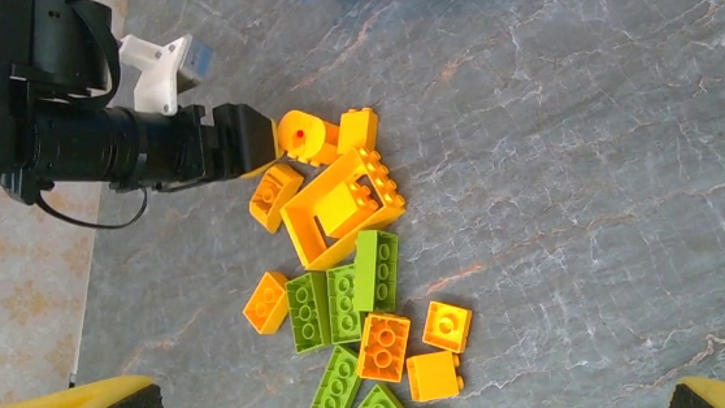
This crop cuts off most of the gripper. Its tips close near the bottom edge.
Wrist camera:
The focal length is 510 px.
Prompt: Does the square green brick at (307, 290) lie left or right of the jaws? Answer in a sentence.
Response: Pretty sure it's left.

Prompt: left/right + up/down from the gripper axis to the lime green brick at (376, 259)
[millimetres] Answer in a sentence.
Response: It's 29 millimetres left and 137 millimetres down in the gripper's frame.

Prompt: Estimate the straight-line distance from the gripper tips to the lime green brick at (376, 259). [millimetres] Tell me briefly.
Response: 307 millimetres.

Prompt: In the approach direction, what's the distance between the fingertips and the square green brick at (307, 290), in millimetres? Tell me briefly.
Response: Estimated 298 millimetres.

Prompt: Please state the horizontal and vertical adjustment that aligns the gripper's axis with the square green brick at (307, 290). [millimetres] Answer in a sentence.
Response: You'd move 92 millimetres left and 185 millimetres down.

